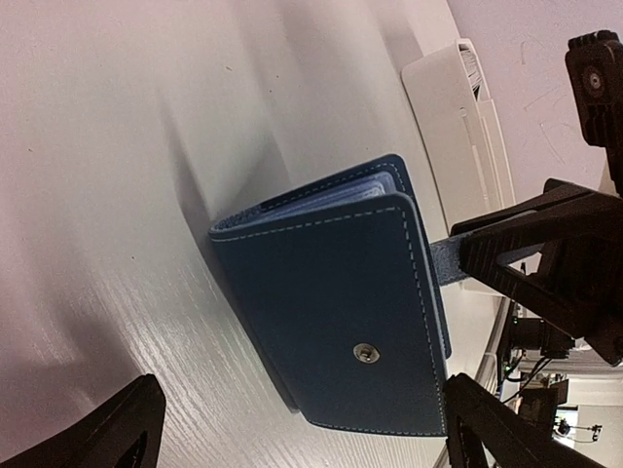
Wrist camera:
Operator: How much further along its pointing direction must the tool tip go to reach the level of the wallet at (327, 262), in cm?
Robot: 2.3 cm
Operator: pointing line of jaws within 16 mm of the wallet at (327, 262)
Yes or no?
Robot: no
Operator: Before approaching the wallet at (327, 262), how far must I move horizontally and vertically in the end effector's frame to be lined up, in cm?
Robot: 0.8 cm right and 3.6 cm up
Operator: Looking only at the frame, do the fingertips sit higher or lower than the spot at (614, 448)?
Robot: higher
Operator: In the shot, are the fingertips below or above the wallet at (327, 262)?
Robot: below
